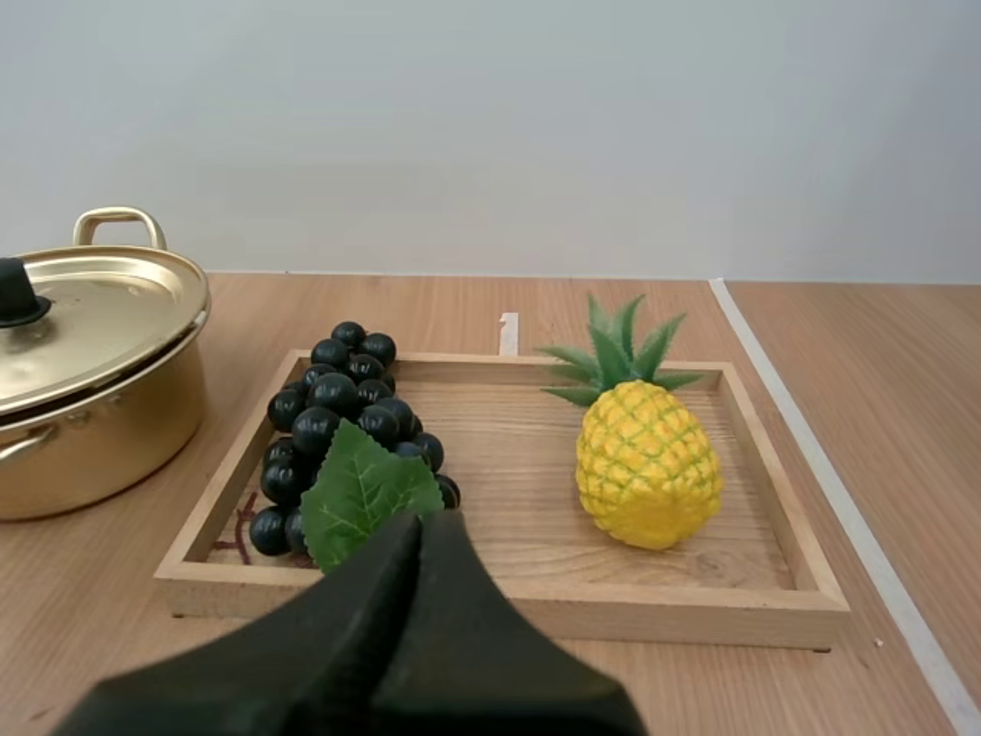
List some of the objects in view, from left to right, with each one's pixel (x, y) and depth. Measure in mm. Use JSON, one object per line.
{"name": "gold cooking pot", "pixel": [101, 377], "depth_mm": 249}
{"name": "yellow toy pineapple", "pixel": [649, 471], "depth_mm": 221}
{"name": "wooden tray", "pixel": [756, 574], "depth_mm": 246}

